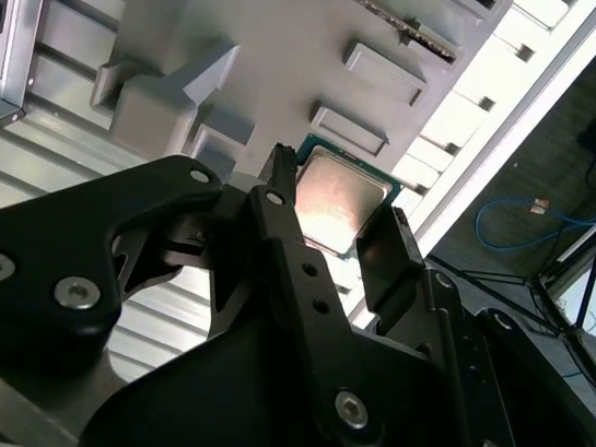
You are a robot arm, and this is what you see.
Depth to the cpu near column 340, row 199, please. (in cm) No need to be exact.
around 15 centimeters

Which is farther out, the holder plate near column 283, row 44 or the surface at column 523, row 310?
the surface at column 523, row 310

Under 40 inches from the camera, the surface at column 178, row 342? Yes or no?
yes

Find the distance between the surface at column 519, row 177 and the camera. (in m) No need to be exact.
around 1.25 meters

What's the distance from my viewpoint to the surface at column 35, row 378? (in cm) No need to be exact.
around 6 centimeters

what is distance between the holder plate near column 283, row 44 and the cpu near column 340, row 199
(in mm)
around 183 millimeters

